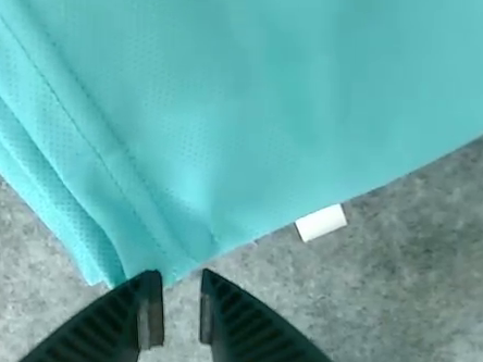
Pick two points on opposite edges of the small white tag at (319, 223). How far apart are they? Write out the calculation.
Real size ≈ 1.4 cm
Edges: (299, 232), (344, 213)
Apparent size = √((344 - 299)² + (232 - 213)²) = 49 px
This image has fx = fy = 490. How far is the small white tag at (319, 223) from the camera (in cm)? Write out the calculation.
Distance = focal length · real size / apparent size = 490 · 1.4 / 49 = 14.0 cm
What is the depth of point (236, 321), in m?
0.110
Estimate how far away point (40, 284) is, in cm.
14.9
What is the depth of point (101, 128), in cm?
13.1
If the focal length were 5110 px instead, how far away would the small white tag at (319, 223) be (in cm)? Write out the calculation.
Distance = focal length · real size / apparent size = 5110 · 1.4 / 49 = 146.0 cm
